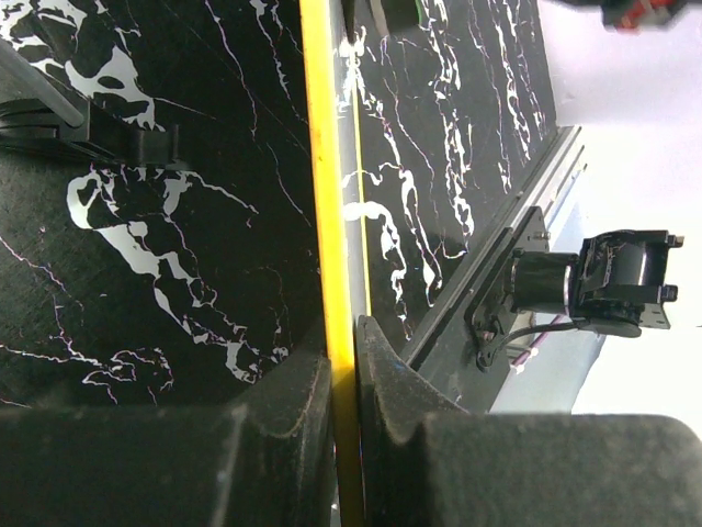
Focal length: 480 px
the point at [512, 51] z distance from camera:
487 mm
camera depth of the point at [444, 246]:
397 mm
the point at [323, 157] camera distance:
99 mm
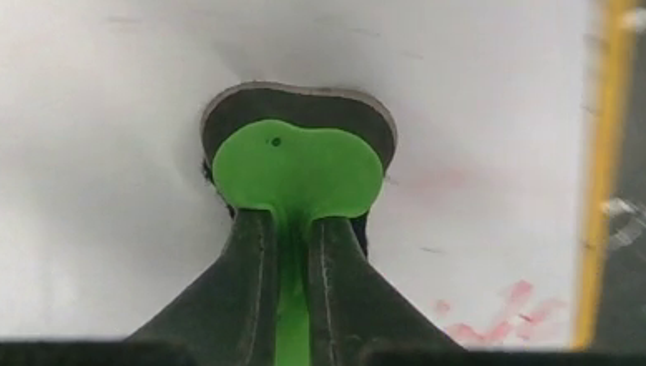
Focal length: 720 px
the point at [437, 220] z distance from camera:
171 mm
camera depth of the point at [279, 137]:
126 mm
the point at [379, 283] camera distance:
100 mm
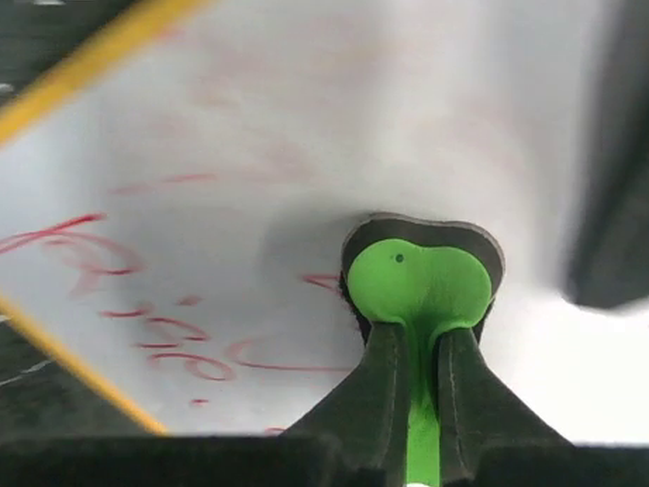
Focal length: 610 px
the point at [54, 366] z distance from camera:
223 mm
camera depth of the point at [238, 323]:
174 mm
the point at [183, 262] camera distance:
165 mm
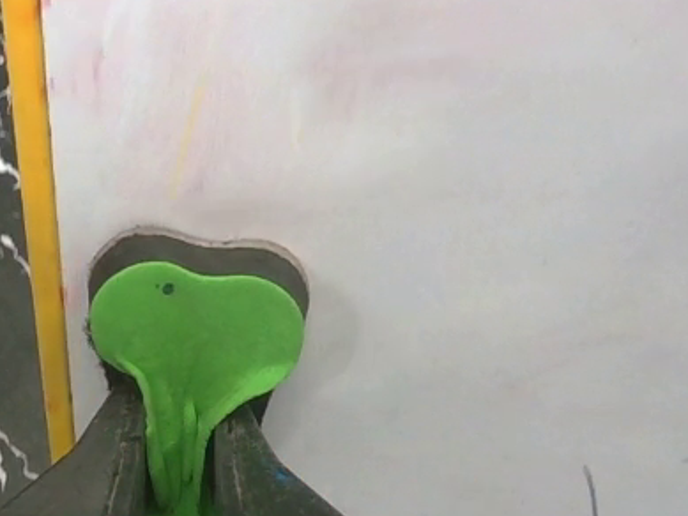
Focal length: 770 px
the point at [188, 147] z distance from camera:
128 mm
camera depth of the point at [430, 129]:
126 mm
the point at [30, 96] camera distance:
123 mm
